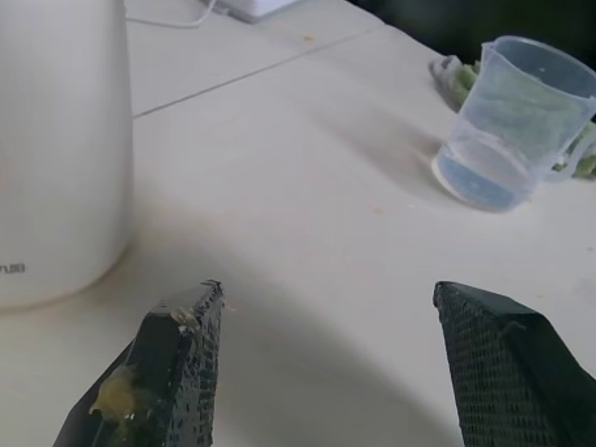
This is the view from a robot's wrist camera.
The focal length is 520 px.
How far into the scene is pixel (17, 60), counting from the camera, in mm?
172 millimeters.
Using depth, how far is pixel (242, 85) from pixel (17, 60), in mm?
287 millimeters.
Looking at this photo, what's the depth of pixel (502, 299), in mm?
86 millimeters.
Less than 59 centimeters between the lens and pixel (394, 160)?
Yes.
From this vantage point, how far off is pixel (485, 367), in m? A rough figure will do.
0.08 meters.
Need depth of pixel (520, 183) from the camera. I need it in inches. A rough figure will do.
16 inches.
